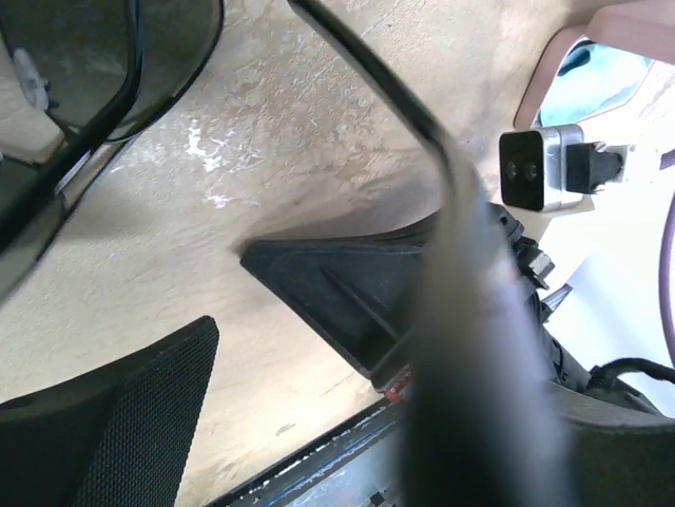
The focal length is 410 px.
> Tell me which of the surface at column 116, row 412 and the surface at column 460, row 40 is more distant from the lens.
It's the surface at column 460, row 40.
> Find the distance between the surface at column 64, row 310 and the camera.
The depth is 15.3 cm.
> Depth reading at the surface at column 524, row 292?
About 18.2 cm from the camera.
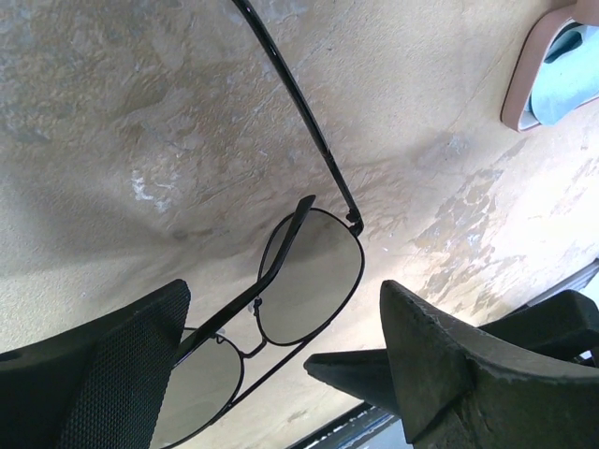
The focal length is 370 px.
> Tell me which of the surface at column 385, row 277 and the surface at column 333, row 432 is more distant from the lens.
It's the surface at column 333, row 432.
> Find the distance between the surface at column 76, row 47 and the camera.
The depth is 10.0 cm.
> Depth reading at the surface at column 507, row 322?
About 15.4 cm from the camera.
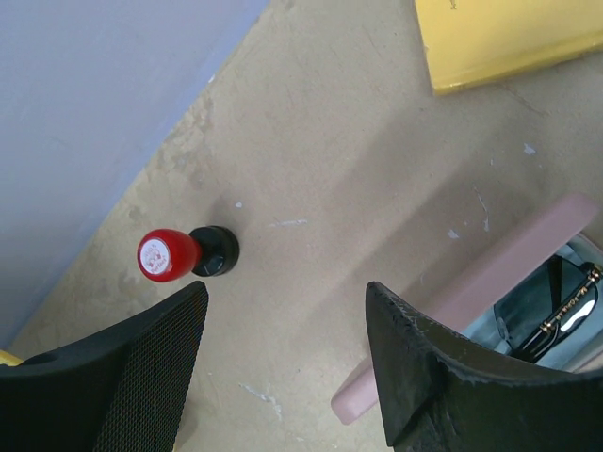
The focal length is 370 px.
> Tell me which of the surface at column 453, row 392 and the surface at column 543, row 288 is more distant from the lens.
It's the surface at column 543, row 288.
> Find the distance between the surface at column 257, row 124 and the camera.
The depth is 29.7 cm.
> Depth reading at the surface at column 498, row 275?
About 16.3 cm from the camera.
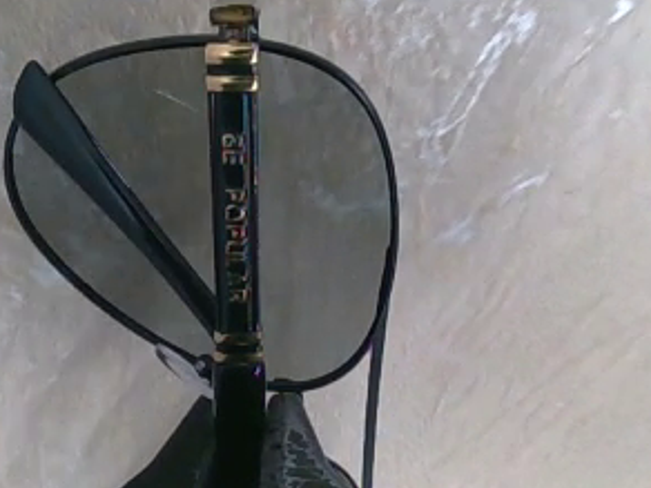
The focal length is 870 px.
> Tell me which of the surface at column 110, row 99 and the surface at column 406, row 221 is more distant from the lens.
It's the surface at column 406, row 221.
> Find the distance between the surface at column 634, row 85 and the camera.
The depth is 17.9 cm.
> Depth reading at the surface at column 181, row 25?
About 15.2 cm from the camera.
